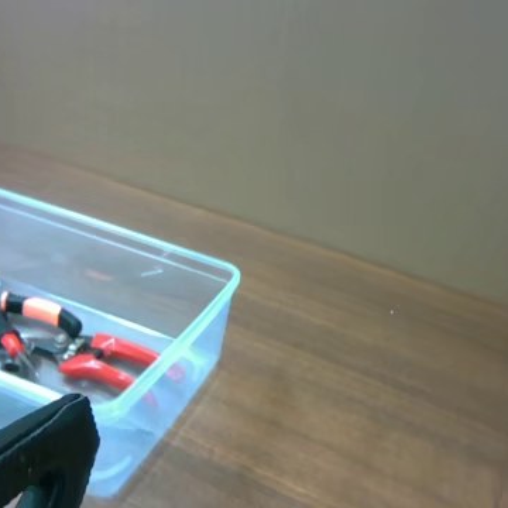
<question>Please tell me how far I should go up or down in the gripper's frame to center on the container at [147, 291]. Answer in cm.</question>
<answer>down: 14.0</answer>
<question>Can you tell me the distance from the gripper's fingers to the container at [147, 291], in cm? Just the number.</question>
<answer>37.1</answer>
